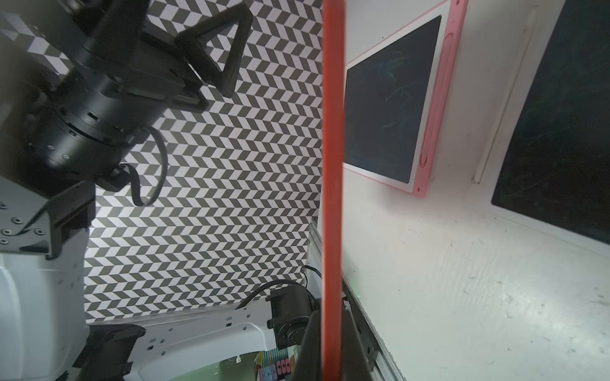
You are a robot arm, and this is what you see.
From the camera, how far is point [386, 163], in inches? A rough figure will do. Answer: 11 in
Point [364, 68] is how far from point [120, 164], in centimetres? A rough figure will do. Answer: 34 cm
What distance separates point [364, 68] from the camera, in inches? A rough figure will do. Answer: 13 in
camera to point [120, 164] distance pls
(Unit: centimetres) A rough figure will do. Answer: 22 cm
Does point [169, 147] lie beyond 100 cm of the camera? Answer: no
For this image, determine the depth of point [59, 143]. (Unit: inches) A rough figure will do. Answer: 7 in
